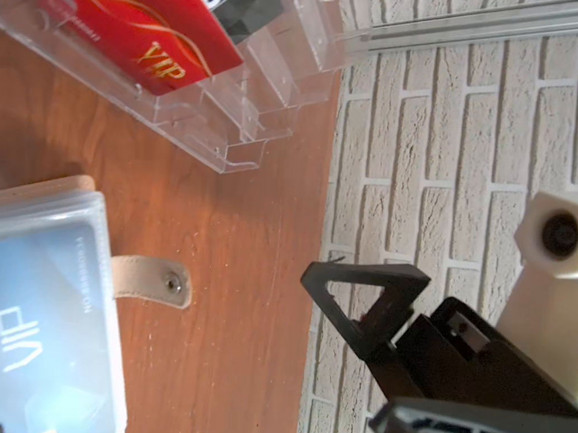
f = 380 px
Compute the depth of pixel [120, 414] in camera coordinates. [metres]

0.142 metres

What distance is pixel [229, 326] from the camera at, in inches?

13.6 inches

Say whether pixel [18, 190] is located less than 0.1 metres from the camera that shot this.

Nope

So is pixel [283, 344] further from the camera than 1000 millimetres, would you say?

Nope

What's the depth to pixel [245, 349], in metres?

0.391 metres

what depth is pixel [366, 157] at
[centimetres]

76.1 centimetres

